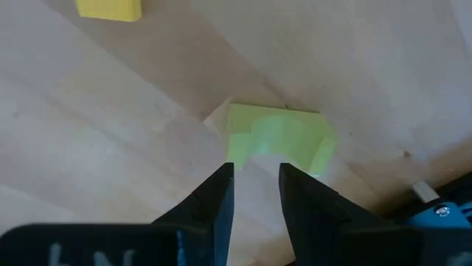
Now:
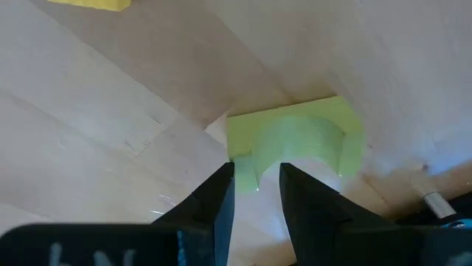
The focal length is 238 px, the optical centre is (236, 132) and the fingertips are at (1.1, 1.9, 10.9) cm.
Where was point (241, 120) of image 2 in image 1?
[239, 109]
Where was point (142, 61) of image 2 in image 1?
[149, 63]
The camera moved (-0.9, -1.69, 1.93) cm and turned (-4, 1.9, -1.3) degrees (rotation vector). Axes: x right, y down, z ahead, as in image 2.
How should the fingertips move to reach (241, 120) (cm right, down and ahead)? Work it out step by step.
Same point in image 1: (239, 109)
Lens distortion: small
Corrected for the turn = (239, 109) rotated by (4, -1.9, 1.3) degrees = (232, 92)
Shift in y = 92 - 120 = -28 px
Pixels from centre = 92 - 132 = -40 px
Depth = (focal length * move down - pixels from centre * move ahead) / shift = (238 * (-1.69) - (-40) * 1.93) / (-28) = (-402.22 - (-77.2)) / (-28) = -325.02 / (-28) = 11.6 cm
Right of the camera = (x - centre x) * depth / focal length = (241 - 236) * 11.6 / 238 = 0.2 cm
Down from the camera = (y - centre y) * depth / focal length = (120 - 132) * 11.6 / 238 = -0.6 cm
From the fingertips = (right, down, depth) - fingertips = (0.2, -0.6, 11.6) - (1.1, 1.9, 10.9) = (-0.9, -2.5, 0.7) cm
Between the fingers? no
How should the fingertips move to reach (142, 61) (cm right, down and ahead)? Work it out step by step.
Same point in image 1: (149, 63)
Lens distortion: small
Corrected for the turn = (149, 63) rotated by (4, -1.9, 1.3) degrees = (140, 41)
Shift in y = 41 - 61 = -20 px
Pixels from centre = 41 - 132 = -91 px
Depth = (focal length * move down - pixels from centre * move ahead) / shift = (238 * (-1.69) - (-91) * 1.93) / (-20) = (-402.22 - (-175.63)) / (-20) = -226.59 / (-20) = 11.3 cm
Right of the camera = (x - centre x) * depth / focal length = (142 - 236) * 11.3 / 238 = -4.5 cm
Down from the camera = (y - centre y) * depth / focal length = (61 - 132) * 11.3 / 238 = -3.4 cm
From the fingertips = (right, down, depth) - fingertips = (-4.5, -3.4, 11.3) - (1.1, 1.9, 10.9) = (-5.6, -5.3, 0.4) cm
Between the fingers? no
